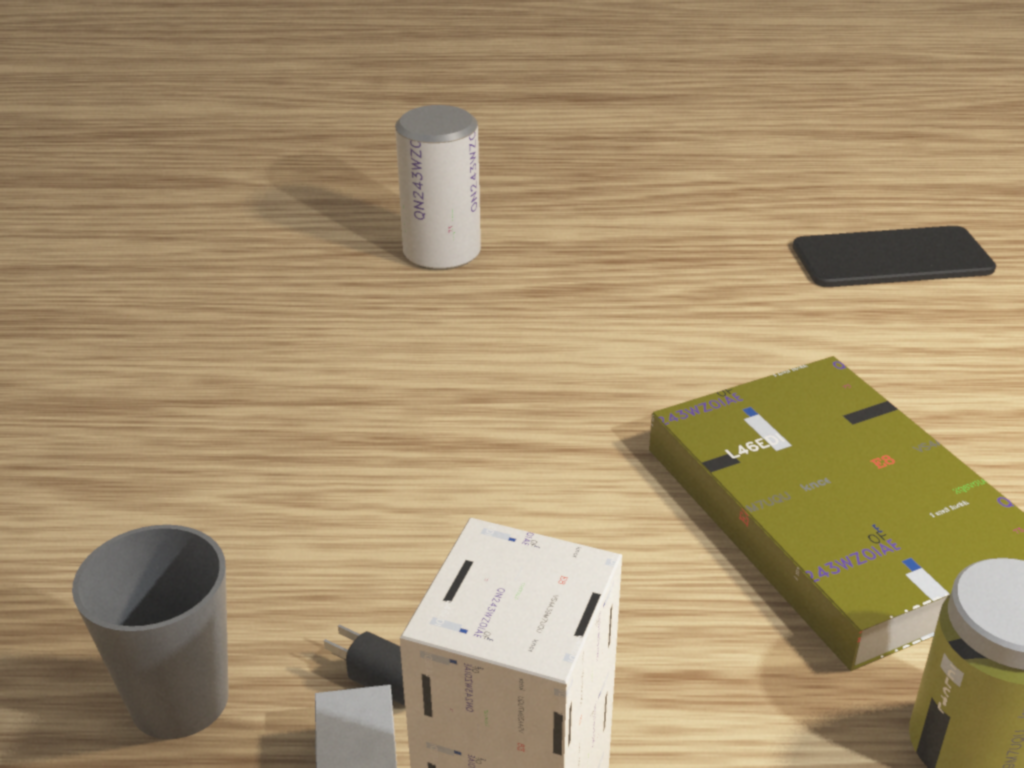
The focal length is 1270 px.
lens-to-can near x=439, y=186 distance:
101.1 cm
the book near x=837, y=502 distance to camera:
77.3 cm
distance the book near x=837, y=502 to the plug near x=371, y=661:
29.8 cm
the plug near x=371, y=661 z distance from camera:
68.2 cm
